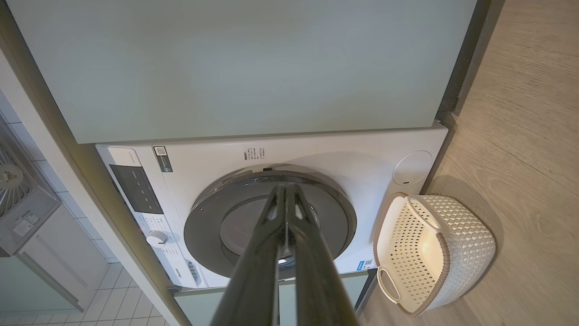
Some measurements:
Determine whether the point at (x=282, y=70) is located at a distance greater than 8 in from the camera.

yep

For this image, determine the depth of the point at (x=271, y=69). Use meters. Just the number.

0.409

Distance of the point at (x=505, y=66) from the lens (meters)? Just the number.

0.424

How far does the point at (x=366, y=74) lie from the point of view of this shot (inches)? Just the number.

17.2

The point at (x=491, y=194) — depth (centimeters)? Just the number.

46.8

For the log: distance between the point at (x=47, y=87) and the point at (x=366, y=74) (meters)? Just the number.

0.603

